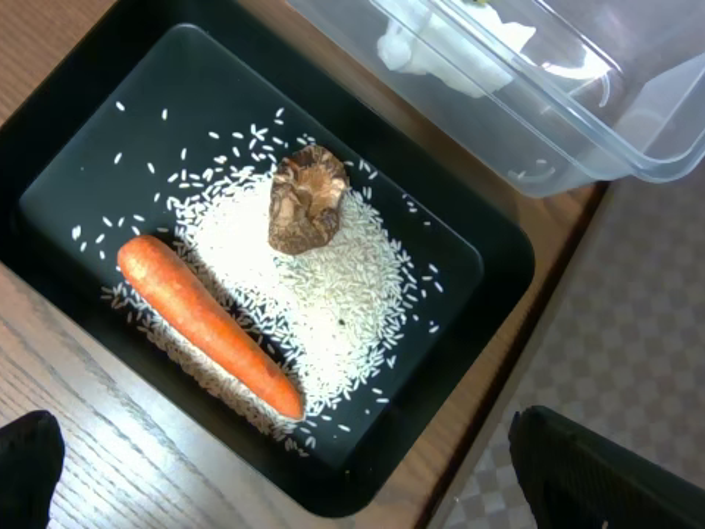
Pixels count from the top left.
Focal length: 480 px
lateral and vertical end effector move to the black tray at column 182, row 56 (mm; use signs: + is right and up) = -65, 59
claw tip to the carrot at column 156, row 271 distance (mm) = 173
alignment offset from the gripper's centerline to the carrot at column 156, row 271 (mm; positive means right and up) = -69, -41
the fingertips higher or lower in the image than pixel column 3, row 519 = higher
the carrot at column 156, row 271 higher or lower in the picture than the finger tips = higher
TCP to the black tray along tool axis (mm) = 250
